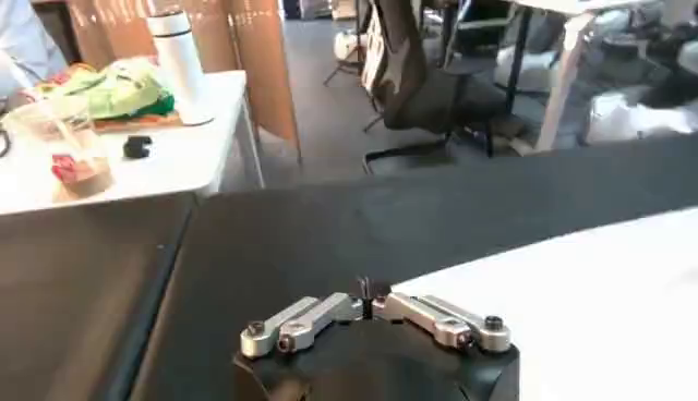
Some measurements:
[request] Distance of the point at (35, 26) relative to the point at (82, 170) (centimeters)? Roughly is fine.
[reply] 106 cm.
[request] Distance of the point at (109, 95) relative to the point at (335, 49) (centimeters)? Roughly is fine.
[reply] 344 cm.
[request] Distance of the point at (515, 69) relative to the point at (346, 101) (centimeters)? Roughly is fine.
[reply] 124 cm.
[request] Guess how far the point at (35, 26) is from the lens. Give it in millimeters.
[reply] 1161 mm.
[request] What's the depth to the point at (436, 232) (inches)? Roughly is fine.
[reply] 16 in.
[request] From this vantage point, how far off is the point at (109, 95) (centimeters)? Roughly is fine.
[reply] 68 cm.
